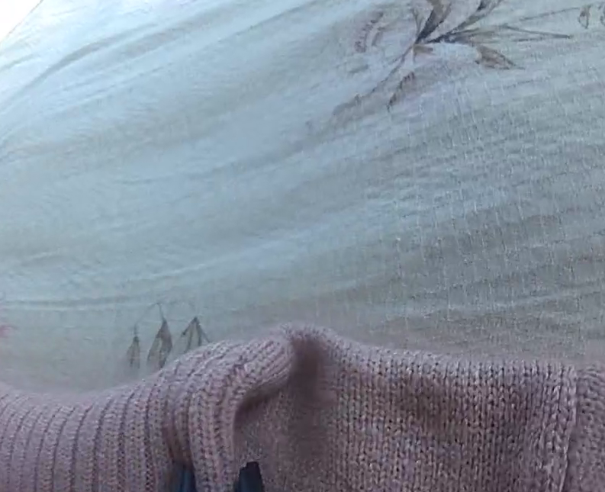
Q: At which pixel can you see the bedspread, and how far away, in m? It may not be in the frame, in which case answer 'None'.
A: (366, 142), 0.18 m
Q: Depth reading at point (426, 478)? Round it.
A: 0.10 m
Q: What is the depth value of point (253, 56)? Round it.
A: 0.27 m
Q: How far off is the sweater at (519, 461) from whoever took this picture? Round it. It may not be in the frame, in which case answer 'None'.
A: 0.09 m
